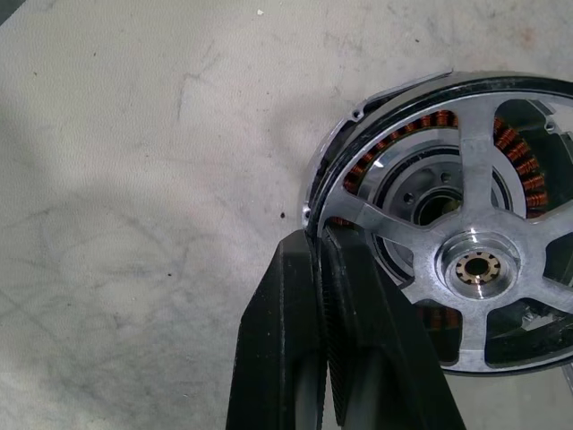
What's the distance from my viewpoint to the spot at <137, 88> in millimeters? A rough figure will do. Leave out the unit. 151
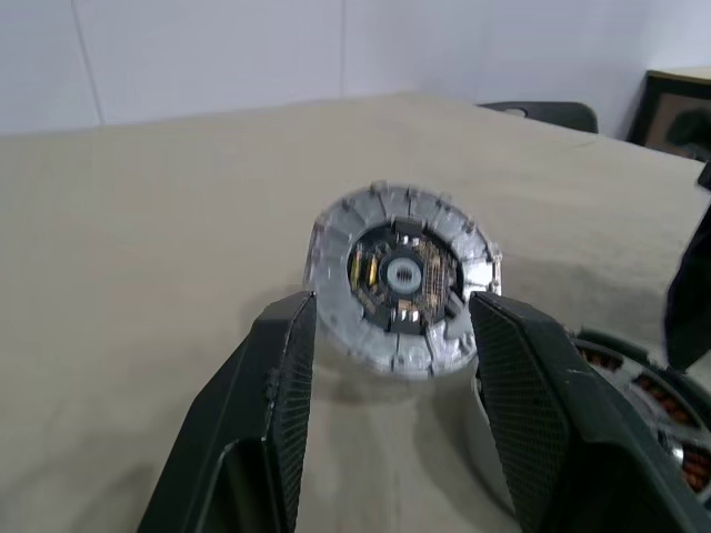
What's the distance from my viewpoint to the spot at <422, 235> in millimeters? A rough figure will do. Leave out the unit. 160
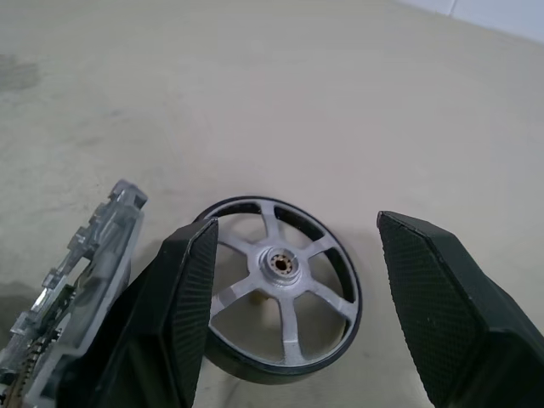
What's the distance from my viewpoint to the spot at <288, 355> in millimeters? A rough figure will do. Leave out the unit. 106
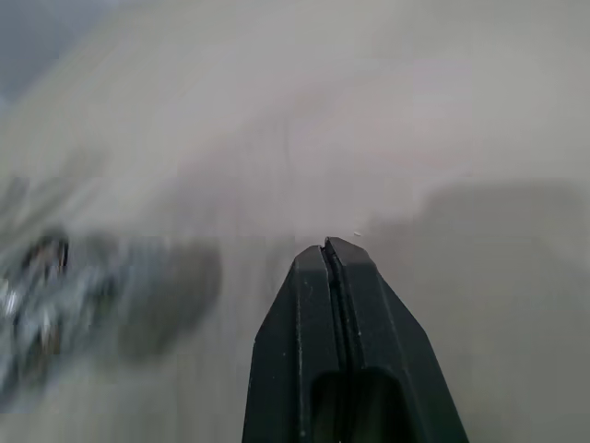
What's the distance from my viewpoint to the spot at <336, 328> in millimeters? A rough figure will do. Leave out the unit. 67
